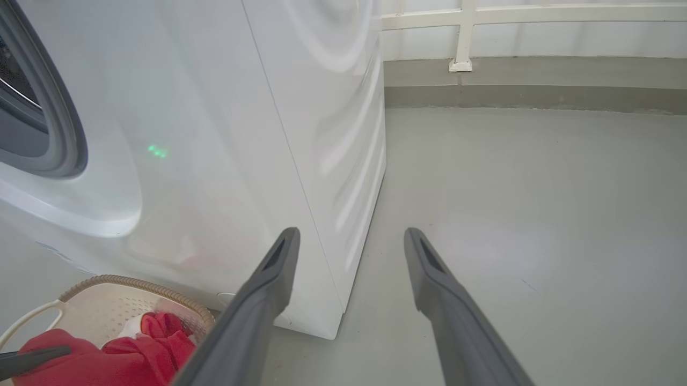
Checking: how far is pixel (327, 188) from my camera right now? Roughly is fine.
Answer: The camera is 30 centimetres from pixel (327, 188).
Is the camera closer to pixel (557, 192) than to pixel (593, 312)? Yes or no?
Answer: no
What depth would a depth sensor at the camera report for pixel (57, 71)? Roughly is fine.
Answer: Roughly 18 centimetres from the viewpoint.
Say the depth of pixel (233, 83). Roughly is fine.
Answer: Maybe 15 centimetres.
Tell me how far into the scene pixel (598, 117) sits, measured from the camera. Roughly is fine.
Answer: Looks like 77 centimetres.
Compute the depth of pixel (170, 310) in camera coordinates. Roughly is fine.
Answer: I'd say 40 centimetres.
